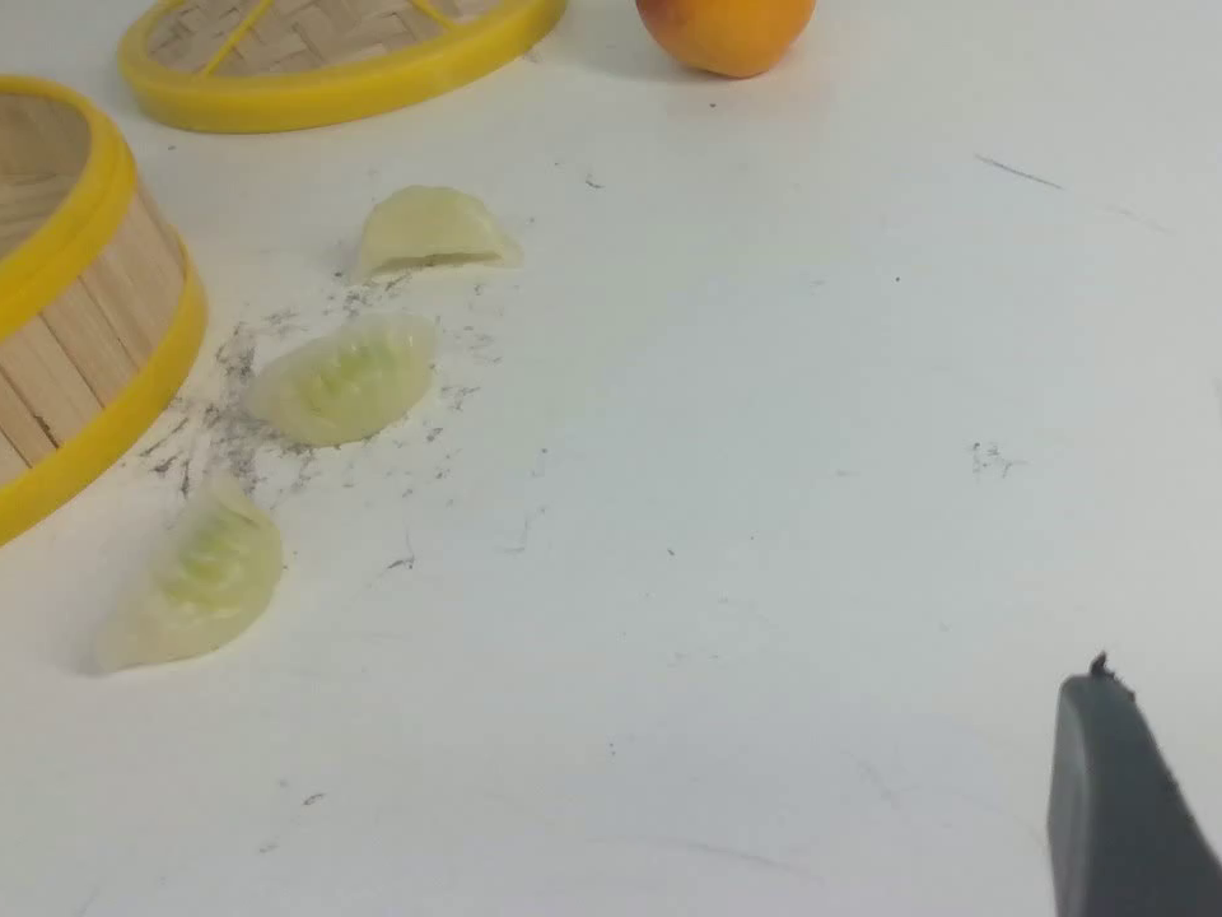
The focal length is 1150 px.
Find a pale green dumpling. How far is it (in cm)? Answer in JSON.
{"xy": [349, 380], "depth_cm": 34.8}
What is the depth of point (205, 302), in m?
0.420
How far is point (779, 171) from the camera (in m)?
0.447
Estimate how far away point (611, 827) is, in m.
0.250
